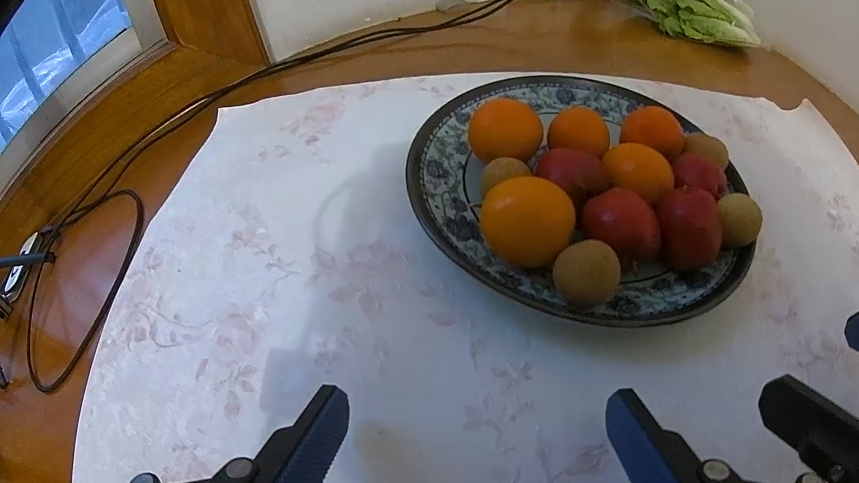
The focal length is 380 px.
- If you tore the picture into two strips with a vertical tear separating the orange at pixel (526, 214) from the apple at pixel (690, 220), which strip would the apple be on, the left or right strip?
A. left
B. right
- B
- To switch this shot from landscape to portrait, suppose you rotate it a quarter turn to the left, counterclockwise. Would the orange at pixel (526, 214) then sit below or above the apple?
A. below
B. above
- A
